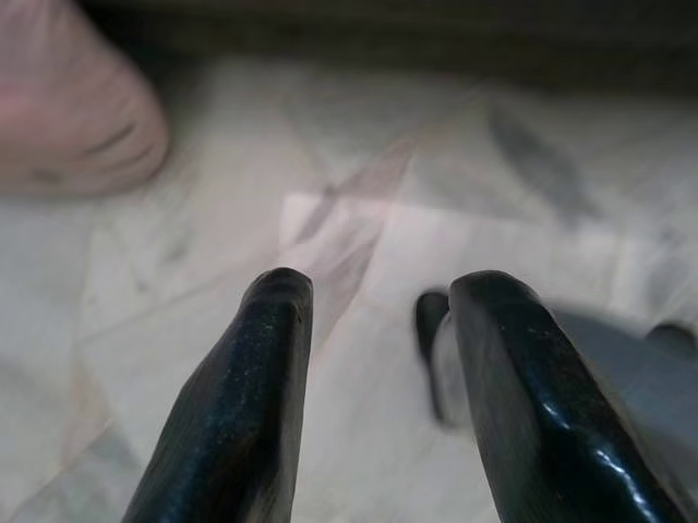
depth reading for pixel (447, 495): 58.3 centimeters
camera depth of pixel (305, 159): 69.2 centimeters
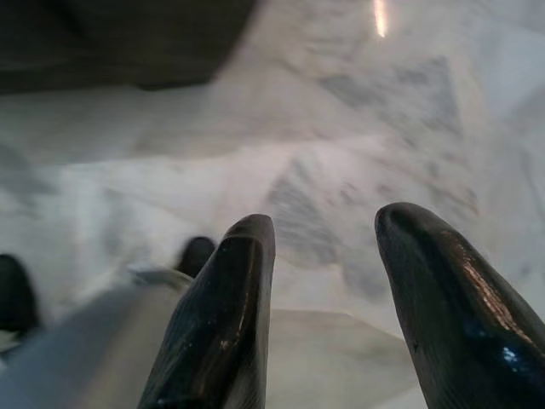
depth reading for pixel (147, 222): 61.9 centimeters
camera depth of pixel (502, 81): 78.6 centimeters
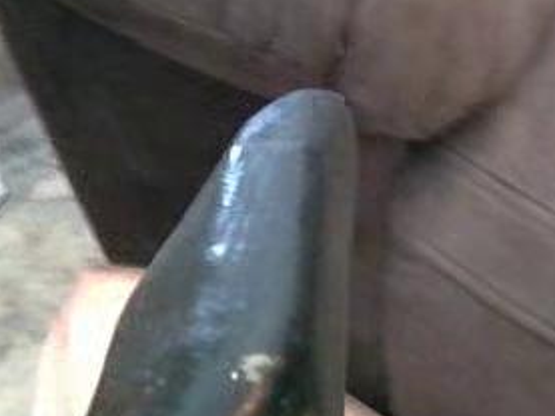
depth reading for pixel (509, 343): 31.1 centimeters
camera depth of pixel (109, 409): 6.4 centimeters
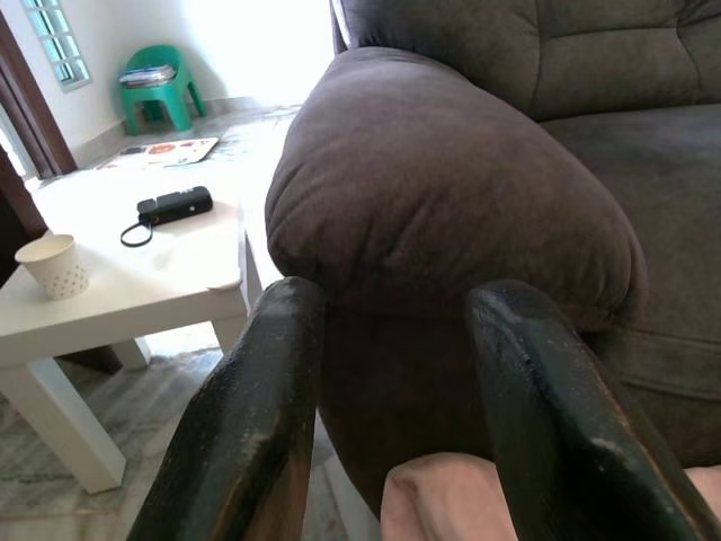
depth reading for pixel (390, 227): 25.8 centimeters
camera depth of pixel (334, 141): 30.5 centimeters
